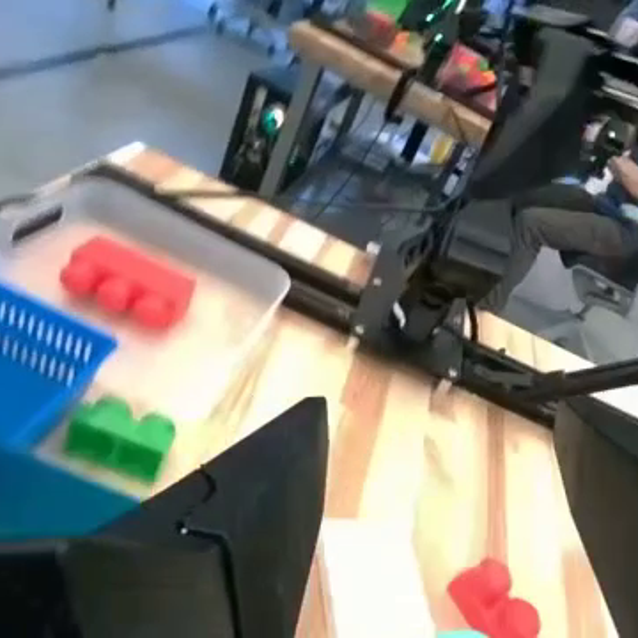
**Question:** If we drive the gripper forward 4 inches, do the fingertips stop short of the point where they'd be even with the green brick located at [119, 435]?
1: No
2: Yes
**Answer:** 2: Yes

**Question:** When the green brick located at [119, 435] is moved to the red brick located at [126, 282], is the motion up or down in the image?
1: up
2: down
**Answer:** 1: up

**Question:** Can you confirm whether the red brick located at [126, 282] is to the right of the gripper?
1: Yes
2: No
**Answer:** 2: No

